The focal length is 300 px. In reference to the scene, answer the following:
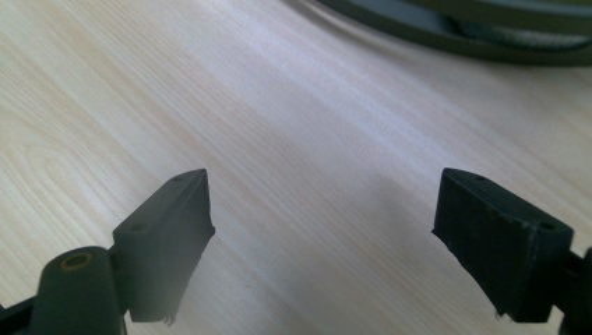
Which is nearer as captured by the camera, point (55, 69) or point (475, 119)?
point (475, 119)

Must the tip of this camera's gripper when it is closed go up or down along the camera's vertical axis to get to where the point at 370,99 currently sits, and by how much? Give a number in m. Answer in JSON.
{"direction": "up", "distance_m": 0.038}

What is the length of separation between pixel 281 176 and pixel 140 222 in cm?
8.3

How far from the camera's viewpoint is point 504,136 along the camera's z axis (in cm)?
13.3

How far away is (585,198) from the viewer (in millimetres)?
128

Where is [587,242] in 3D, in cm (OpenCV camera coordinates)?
(12.3, 3.2, 12.8)

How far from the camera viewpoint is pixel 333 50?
14.3 cm

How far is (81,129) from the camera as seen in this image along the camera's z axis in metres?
0.160

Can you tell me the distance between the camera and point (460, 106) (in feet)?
0.444

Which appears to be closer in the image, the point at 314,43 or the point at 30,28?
the point at 314,43

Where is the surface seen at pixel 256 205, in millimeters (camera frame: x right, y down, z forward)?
(-19, 19, 147)

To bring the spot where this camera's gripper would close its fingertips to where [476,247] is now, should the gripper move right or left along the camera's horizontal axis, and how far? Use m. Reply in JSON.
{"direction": "right", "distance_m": 0.038}

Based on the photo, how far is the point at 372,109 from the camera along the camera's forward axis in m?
0.140

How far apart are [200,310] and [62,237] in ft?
0.278

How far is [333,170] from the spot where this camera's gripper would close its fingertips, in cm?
3.1

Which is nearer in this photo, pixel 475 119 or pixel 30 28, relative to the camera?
pixel 475 119

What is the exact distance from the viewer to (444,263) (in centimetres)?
13.5

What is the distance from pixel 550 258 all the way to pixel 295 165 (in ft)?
0.328

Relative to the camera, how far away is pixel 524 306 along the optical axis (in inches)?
2.55

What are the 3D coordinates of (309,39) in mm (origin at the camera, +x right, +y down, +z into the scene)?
(7, -61, 145)

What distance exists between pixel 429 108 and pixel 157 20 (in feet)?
0.466

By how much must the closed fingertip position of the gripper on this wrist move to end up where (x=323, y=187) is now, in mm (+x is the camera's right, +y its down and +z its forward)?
(4, 3, 30)

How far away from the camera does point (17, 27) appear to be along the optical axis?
16.7 cm

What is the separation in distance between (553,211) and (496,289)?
0.283ft

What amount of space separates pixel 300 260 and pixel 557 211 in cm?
11.4
